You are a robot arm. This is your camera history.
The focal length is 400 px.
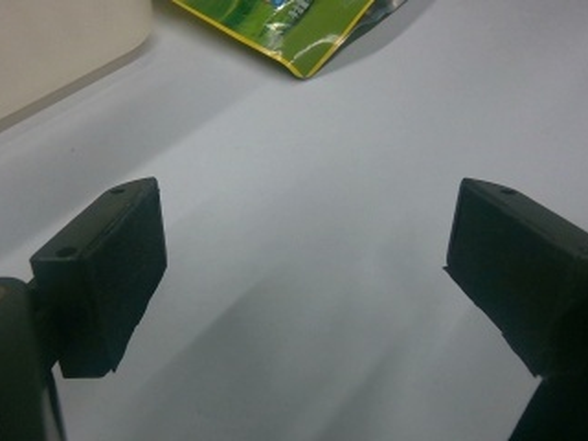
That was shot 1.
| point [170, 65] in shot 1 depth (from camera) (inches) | 7.3 |
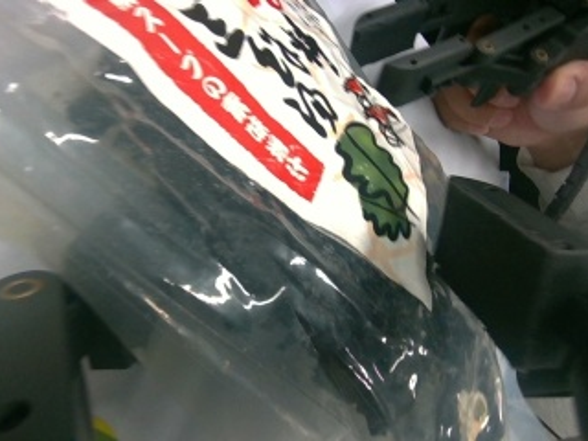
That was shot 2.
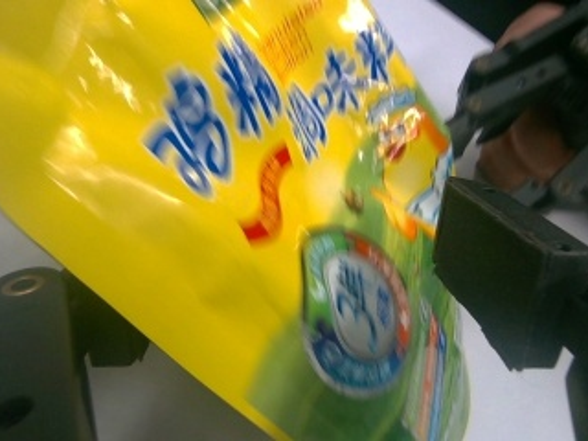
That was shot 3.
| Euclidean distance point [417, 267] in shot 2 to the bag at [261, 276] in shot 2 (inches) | 1.8 |
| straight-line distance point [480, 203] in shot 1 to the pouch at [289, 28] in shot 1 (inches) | 5.1 |
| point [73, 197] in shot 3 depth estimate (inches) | 2.8 |
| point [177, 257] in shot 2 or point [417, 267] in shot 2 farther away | point [417, 267] in shot 2 |
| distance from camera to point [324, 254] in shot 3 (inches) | 4.0 |
